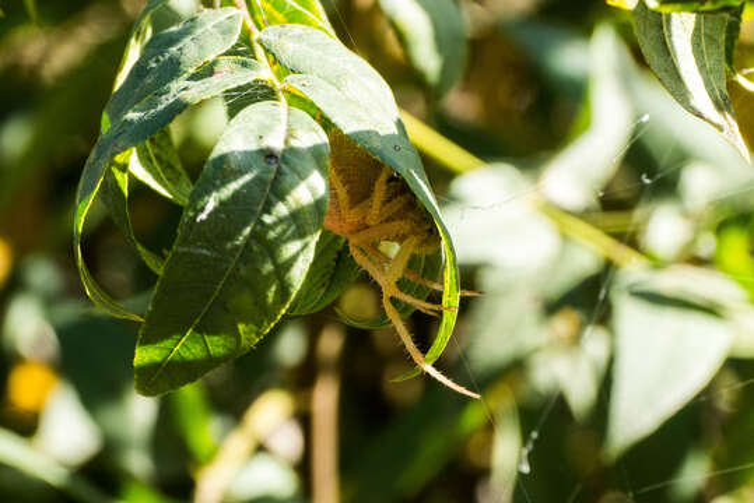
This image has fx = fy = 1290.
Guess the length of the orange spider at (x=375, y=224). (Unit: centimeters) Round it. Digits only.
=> 4
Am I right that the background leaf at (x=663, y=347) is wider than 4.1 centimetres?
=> No.
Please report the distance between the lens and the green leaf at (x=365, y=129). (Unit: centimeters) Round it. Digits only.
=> 14
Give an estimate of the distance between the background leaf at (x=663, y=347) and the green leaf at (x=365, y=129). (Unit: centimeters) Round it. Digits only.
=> 11
